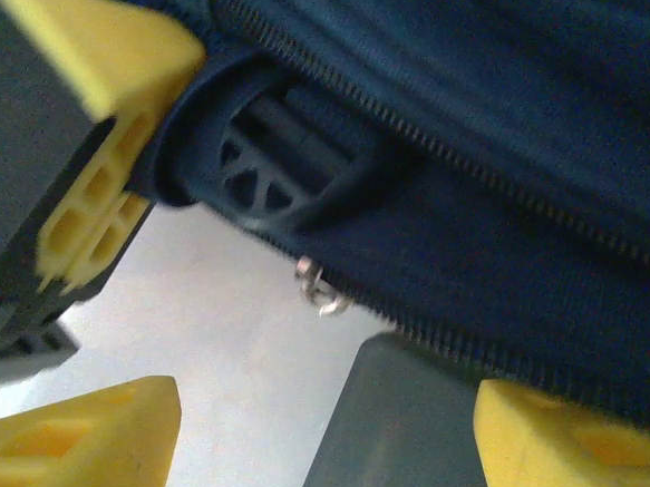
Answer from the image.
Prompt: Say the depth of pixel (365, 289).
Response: 0.088 meters

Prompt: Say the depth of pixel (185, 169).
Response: 0.099 meters

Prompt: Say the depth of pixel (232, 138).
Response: 0.094 meters

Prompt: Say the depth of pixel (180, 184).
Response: 0.101 meters

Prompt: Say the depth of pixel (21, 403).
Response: 0.277 meters

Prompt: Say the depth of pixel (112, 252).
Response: 0.108 meters

